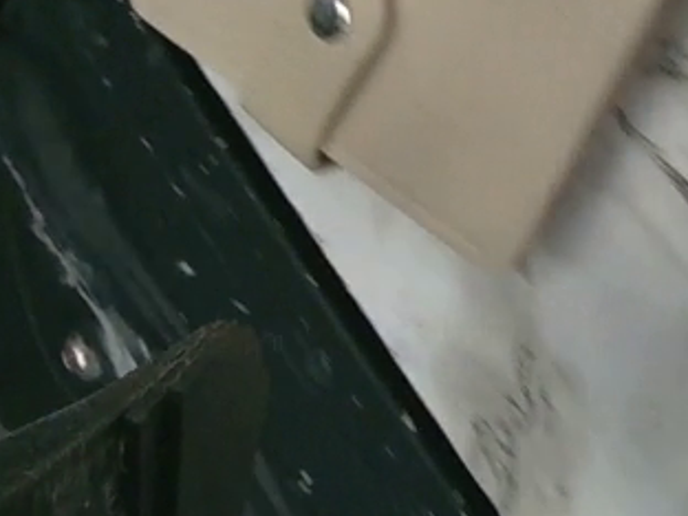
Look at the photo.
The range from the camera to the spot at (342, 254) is 0.217 metres.
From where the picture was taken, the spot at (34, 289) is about 0.276 metres away.
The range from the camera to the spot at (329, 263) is 0.222 metres.
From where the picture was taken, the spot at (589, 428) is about 0.190 metres away.
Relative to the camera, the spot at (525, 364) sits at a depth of 0.196 metres.
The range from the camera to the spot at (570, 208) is 0.182 metres.
